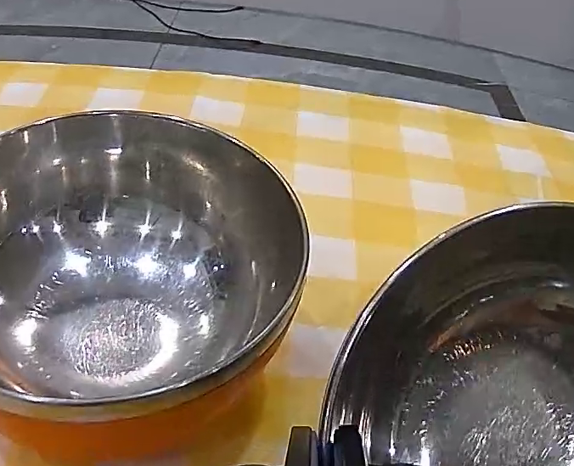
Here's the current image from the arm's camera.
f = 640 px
[request] The spot at (343, 130) — depth?
(A) 80.0 cm
(B) 16.8 cm
(C) 36.7 cm
(D) 7.7 cm
[reply] C
[request] Where along the depth axis is the spot at (235, 227), counting from the camera?
(A) 12.0 cm
(B) 20.7 cm
[reply] B
[request] If I'm looking through this camera, how far away is the spot at (227, 193)?
(A) 40.2 cm
(B) 76.7 cm
(C) 146.3 cm
(D) 21.1 cm
[reply] D
[request] Is the spot at (486, 53) more in the foreground than the spot at (177, 277)?
(A) Yes
(B) No
[reply] B
